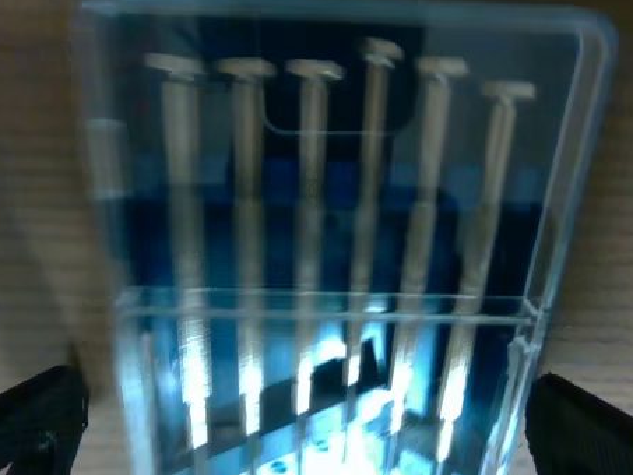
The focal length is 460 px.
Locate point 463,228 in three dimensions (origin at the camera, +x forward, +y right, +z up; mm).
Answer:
(84, 27, 2)

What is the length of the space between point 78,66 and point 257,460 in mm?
87

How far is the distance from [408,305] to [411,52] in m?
0.046

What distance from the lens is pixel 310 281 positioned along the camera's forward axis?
86 mm

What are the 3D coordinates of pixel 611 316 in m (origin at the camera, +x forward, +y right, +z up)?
(0.095, 0.062, -0.017)

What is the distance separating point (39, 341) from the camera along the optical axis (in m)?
0.095

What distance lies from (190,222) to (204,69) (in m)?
0.027

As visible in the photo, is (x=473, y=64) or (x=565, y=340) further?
(x=565, y=340)

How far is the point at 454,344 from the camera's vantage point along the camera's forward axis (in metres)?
0.092

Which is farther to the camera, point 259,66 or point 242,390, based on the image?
point 242,390

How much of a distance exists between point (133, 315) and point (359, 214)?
4.9 cm

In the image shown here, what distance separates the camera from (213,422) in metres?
0.098

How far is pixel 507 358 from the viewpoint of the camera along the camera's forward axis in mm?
94

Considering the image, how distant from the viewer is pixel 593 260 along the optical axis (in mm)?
90

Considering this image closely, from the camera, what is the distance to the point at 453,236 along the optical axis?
84 millimetres

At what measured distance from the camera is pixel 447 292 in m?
0.088

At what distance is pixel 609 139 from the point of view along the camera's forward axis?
81 millimetres

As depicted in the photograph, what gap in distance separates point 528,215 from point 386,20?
0.043 metres

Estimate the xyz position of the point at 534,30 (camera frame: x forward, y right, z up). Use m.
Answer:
(0.073, 0.035, 0.034)

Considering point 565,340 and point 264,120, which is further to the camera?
point 565,340

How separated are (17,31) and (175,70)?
2.7 cm
